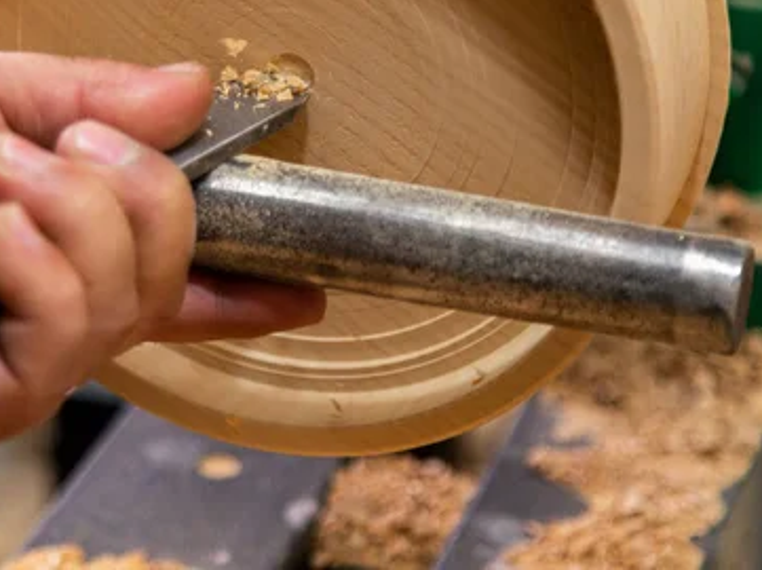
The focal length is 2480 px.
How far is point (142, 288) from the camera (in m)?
0.62
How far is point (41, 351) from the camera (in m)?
0.60
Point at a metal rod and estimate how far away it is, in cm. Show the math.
Pixel: (475, 254)
Opposite edges: (201, 207), (746, 300)
Apparent size = √((746 − 201)² + (300 − 207)²) = 553 px
Actual size ≈ 13.5 cm
Depth = focal length × actual size ÷ apparent size = 2480 × 13.5 ÷ 553 = 60.5 cm
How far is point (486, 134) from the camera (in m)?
0.69
